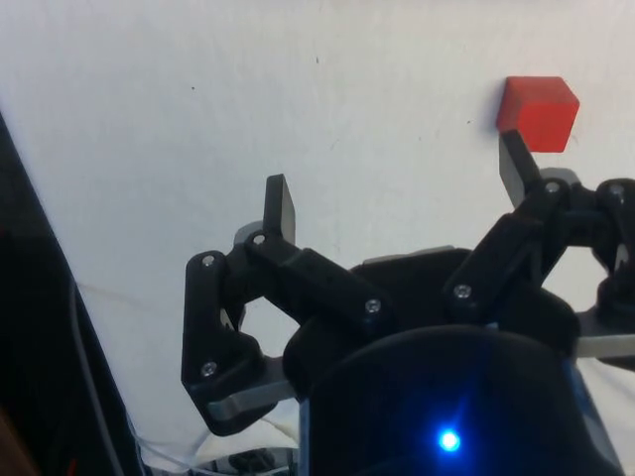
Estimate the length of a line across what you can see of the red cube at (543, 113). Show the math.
Actual size: about 6.5 cm
Edge pixels: (501, 103), (574, 121)
Size in the image = sqrt((574 - 501)^2 + (121 - 103)^2) = 75 px
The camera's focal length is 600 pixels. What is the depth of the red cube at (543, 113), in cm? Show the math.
Distance from the camera = focal length * actual size / size in the image = 600 * 6.5 / 75 = 52.0 cm
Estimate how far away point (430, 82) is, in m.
0.540
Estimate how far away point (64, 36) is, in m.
0.510
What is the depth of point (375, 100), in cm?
55.0
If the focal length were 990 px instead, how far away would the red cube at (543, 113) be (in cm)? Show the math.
Distance from the camera = focal length * actual size / size in the image = 990 * 6.5 / 75 = 85.8 cm
